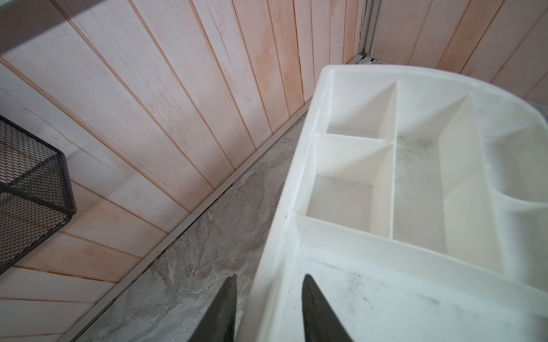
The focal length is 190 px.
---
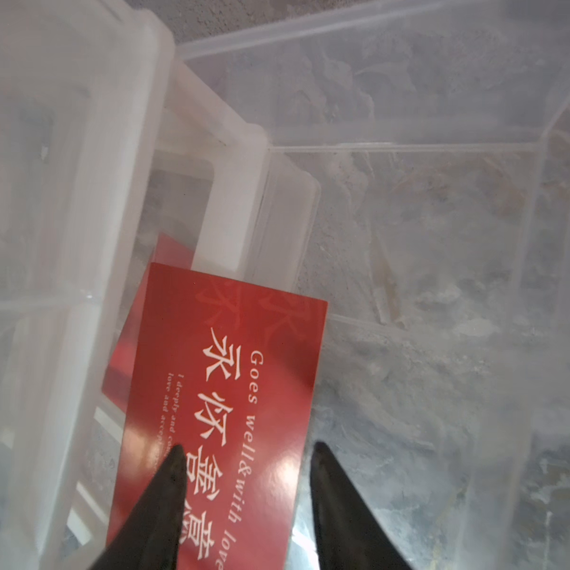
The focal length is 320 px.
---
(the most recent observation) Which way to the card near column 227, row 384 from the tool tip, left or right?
left
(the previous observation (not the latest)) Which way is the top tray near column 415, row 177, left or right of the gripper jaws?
right
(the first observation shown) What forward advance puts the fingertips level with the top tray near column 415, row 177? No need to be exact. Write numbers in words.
eight centimetres
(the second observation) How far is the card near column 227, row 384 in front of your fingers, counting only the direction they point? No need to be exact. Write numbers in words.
four centimetres
